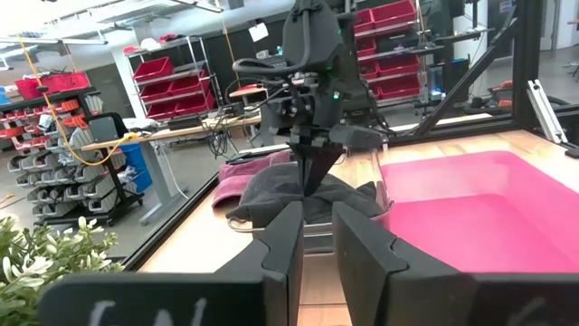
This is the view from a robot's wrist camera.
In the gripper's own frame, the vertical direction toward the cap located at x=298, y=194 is down.
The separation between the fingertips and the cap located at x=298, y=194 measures 306 mm.
